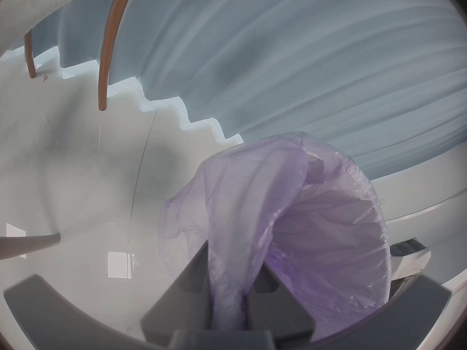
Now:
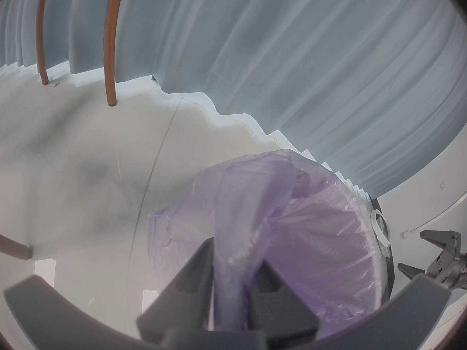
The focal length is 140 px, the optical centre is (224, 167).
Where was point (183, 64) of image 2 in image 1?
[166, 79]
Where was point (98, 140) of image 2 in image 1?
[99, 146]
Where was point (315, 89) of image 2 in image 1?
[269, 117]
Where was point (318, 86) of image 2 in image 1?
[273, 115]
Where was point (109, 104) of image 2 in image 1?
[100, 109]
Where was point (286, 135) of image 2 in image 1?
[243, 138]
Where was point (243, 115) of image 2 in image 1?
[211, 120]
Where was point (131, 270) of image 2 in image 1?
[131, 234]
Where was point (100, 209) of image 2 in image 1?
[109, 200]
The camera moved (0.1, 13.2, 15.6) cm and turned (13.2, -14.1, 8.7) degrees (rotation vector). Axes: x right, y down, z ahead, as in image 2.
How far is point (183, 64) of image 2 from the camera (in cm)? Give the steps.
In image 1: (166, 79)
Lens distortion: too large to triangulate
Depth ≈ 34.1 cm
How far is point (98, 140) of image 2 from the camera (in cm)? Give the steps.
In image 1: (99, 146)
Lens distortion: too large to triangulate
Depth ≈ 23.6 cm
